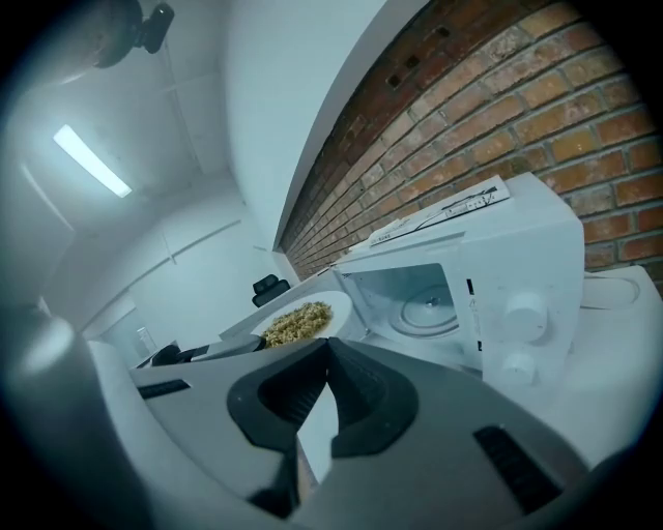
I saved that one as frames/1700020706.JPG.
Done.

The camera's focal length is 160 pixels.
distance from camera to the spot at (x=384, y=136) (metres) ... 0.386
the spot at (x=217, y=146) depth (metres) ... 1.617
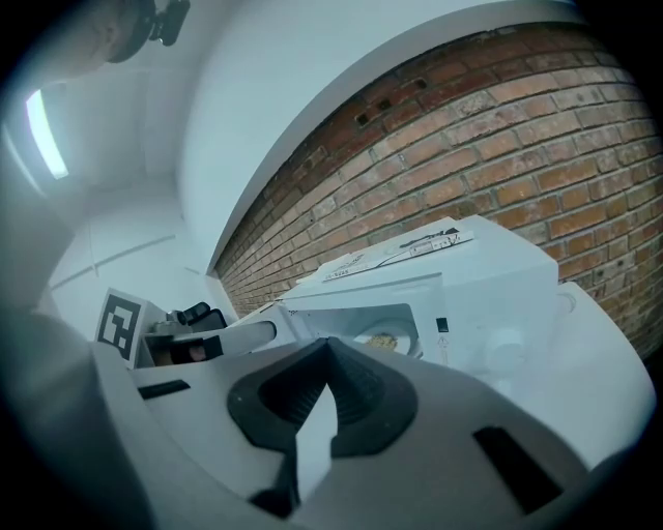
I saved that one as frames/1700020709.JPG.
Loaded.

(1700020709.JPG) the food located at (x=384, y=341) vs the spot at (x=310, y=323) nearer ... food located at (x=384, y=341)
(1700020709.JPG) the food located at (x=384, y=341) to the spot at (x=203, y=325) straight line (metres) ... 1.912
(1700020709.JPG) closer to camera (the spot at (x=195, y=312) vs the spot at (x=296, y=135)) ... spot at (x=296, y=135)
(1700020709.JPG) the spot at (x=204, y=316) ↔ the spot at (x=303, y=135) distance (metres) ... 1.954
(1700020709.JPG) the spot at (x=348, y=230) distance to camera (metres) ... 0.518
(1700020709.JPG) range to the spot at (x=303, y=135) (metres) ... 0.408
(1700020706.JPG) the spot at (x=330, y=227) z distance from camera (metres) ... 0.909
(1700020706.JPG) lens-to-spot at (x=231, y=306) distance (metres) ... 2.110
